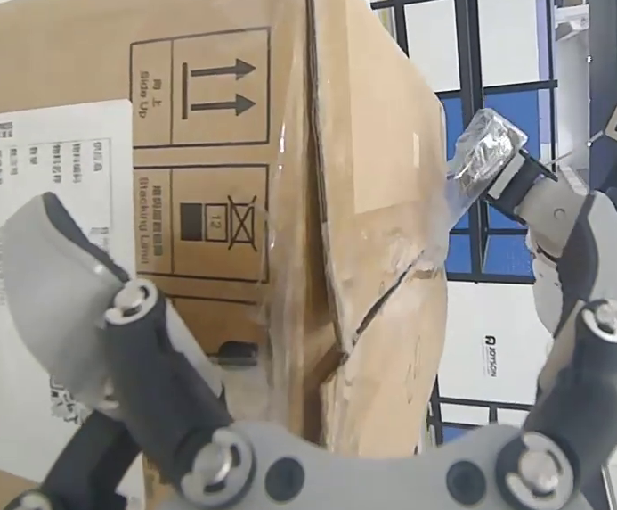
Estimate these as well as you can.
Between the white paper label at (46, 147) and point (564, 450), the one lying at greater depth is the white paper label at (46, 147).
The distance between the lens and point (141, 169) is 13.7 centimetres.
The z-distance from the camera to point (112, 376) is 8.2 centimetres.
